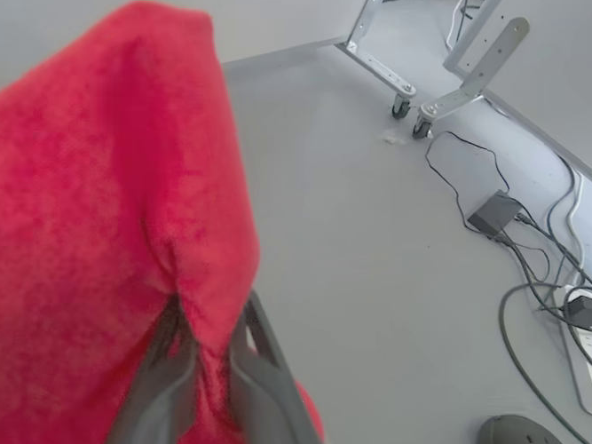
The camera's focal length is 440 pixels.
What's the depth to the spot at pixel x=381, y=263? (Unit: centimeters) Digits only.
71.0
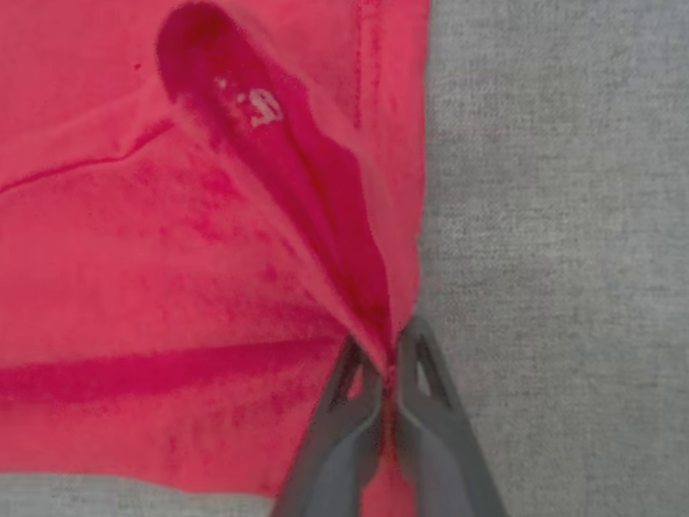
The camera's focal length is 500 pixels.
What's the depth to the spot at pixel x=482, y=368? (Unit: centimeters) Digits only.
11.4
